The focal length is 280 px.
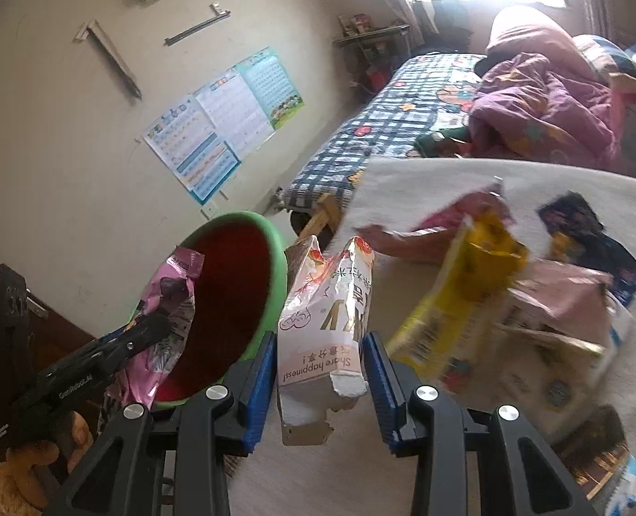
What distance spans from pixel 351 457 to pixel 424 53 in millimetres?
2725

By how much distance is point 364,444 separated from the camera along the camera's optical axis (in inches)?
6.65

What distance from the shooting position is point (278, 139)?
1.902 m

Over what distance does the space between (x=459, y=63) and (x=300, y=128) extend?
4.245 feet

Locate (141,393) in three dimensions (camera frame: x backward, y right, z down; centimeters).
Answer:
(-16.6, -13.5, 10.2)

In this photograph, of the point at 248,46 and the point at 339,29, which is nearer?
the point at 248,46

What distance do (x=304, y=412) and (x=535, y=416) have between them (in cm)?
13.2

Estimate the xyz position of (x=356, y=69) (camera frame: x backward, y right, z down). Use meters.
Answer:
(-2.362, 0.379, -1.909)

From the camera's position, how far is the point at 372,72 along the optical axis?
228.5 cm

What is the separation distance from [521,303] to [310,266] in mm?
121

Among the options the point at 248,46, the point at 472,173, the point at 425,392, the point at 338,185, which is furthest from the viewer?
the point at 248,46

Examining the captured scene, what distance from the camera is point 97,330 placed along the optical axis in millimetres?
1131

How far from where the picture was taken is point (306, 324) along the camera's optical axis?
0.109 m

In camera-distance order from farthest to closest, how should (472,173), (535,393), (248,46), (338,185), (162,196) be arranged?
(248,46) → (162,196) → (338,185) → (472,173) → (535,393)

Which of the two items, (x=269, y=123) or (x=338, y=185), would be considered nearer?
(x=338, y=185)

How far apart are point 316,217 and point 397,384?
2.535 ft

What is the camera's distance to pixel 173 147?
1327 mm

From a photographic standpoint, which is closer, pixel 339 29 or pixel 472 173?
pixel 472 173

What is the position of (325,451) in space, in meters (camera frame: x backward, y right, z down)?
(-0.175, 0.005, 0.145)

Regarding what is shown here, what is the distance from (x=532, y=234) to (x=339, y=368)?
0.237m

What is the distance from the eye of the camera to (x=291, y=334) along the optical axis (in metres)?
0.108

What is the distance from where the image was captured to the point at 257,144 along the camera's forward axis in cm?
177.5

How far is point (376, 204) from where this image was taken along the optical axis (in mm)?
317
